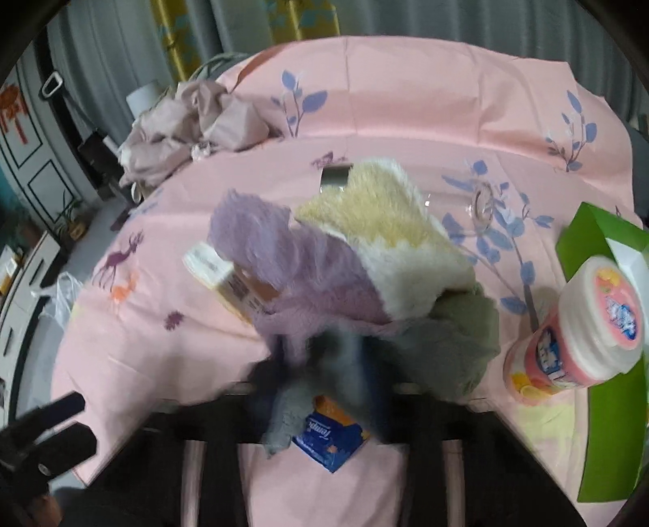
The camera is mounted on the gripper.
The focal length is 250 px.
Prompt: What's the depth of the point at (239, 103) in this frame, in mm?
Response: 359

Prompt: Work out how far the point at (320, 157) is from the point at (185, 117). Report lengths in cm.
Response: 29.0

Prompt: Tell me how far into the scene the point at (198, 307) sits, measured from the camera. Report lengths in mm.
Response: 217

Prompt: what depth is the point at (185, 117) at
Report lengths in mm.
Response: 352

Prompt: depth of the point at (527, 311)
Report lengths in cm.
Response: 16.1

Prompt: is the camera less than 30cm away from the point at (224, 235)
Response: Yes

